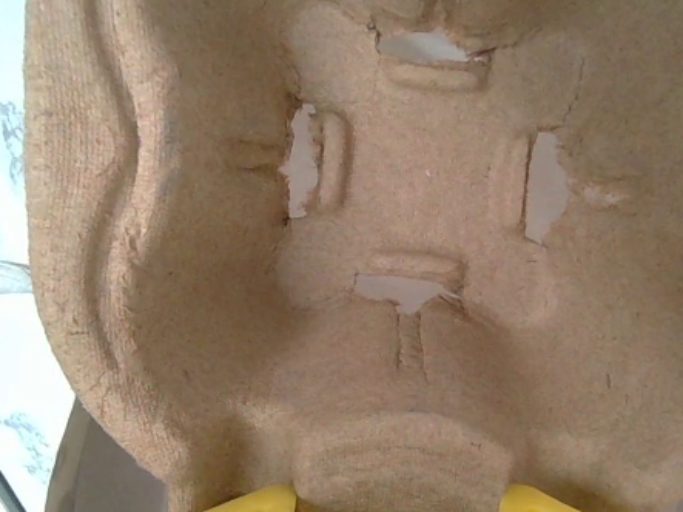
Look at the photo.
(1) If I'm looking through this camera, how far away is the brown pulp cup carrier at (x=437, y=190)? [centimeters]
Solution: 11.1 cm, roughly.
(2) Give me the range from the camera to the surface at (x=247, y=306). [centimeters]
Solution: Maybe 10.5 cm.
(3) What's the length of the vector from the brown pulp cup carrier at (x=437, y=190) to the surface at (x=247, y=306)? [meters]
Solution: Close to 0.040 m.
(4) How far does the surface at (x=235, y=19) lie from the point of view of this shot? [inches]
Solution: Estimated at 3.7 in.
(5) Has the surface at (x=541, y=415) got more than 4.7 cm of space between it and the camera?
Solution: yep
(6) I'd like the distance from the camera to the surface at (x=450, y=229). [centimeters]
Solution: 11.2 cm, roughly.
